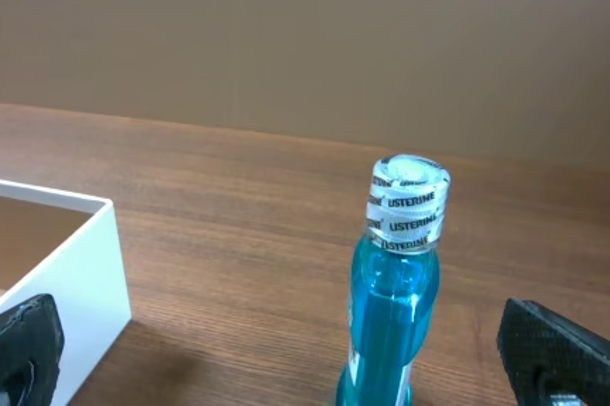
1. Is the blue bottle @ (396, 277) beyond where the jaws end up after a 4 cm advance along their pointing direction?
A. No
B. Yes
B
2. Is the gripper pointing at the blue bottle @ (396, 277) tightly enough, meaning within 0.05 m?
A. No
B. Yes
A
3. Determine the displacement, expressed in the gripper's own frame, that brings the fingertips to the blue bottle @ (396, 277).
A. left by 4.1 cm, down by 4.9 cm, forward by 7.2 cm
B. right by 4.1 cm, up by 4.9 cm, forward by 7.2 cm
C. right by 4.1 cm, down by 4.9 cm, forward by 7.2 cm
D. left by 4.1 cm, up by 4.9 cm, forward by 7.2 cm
C
